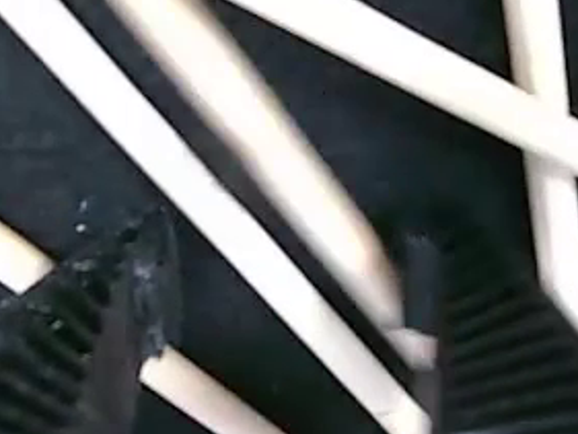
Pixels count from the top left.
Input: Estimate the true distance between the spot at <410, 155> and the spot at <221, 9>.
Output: That's roughly 1.2 inches.
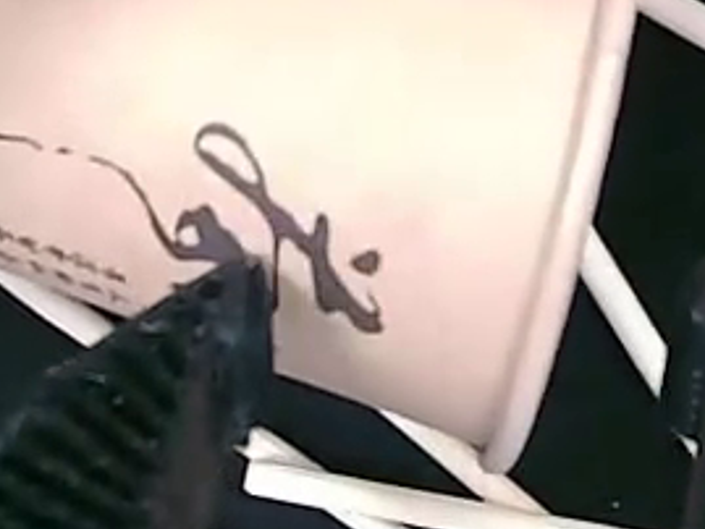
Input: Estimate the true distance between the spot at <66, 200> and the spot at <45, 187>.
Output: That's roughly 0.1 inches.
